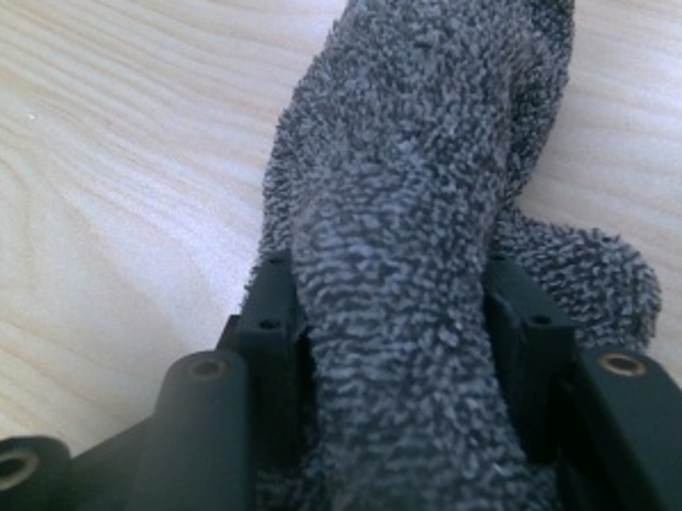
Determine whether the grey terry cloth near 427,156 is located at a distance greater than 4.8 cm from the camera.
yep
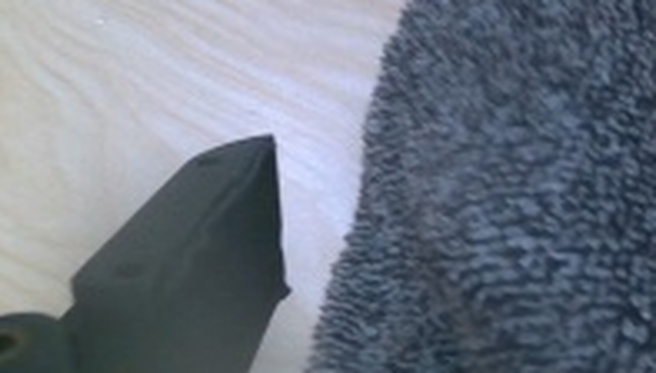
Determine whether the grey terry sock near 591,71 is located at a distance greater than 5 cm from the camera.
yep
